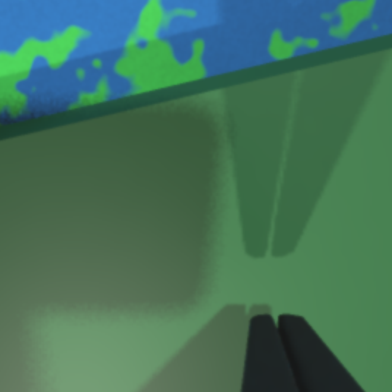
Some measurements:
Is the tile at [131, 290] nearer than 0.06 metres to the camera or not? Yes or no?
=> No.
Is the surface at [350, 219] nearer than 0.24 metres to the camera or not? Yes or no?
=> Yes.
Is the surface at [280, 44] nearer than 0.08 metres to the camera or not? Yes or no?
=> No.
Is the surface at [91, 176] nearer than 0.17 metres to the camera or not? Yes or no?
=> Yes.
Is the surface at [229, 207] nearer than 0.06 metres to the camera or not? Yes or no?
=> No.
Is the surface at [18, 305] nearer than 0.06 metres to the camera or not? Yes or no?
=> No.
